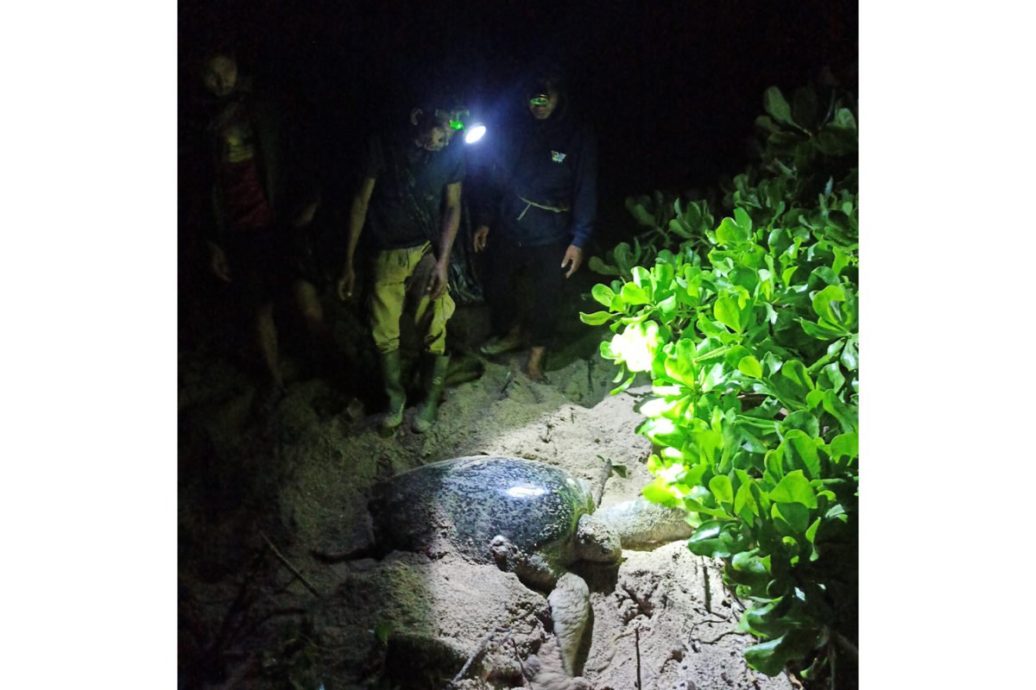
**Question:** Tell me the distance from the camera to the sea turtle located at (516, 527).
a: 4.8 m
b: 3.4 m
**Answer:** a

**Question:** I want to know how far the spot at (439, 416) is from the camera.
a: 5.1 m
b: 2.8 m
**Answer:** a

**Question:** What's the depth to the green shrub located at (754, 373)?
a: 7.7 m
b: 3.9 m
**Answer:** b

